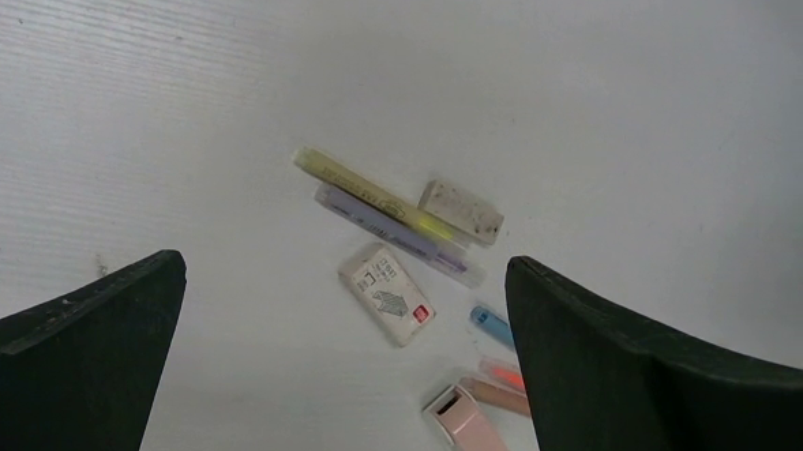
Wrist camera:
After giving the photo a quarter turn to the right, is the gripper above or below the small grey eraser at x=460, y=211?
Answer: above
Which is safer from a crop that removes the bottom part of the photo, the orange pen at x=503, y=380 or the small grey eraser at x=460, y=211?
Answer: the small grey eraser
If the gripper and the blue-tipped pen at x=490, y=324 were listed in the camera's left-to-right order, would the blue-tipped pen at x=490, y=324 come first?
Answer: no
After giving the photo a quarter turn to the right, is the gripper below or above the small grey eraser at x=460, y=211?
Answer: above
